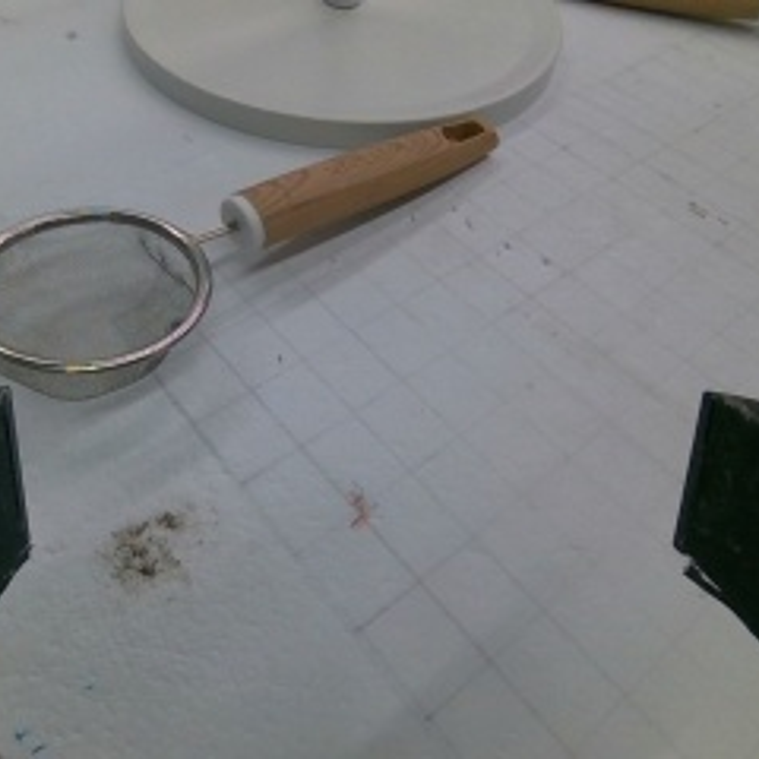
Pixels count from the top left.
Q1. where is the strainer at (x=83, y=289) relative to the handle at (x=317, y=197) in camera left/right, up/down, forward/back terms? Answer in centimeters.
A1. 7.6cm to the left, 3.0cm down, 0.1cm forward

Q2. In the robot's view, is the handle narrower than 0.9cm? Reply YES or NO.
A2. NO

